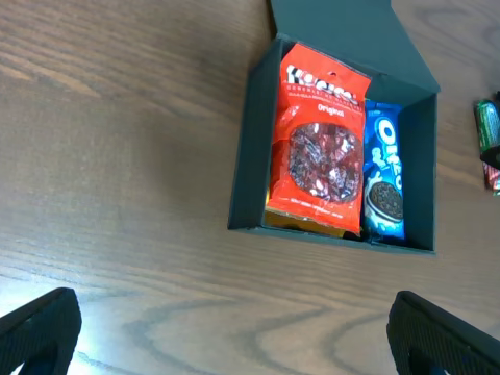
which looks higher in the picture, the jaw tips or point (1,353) In the picture, the jaw tips appear higher than point (1,353).
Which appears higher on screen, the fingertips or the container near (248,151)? The container near (248,151) is higher in the photo.
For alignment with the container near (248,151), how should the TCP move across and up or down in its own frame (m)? Aligning the claw with the container near (248,151) in the gripper's own frame takes 0.017 m right and 0.048 m down.
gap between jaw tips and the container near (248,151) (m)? Measured from the fingertips, the container near (248,151) is 0.263 m away.
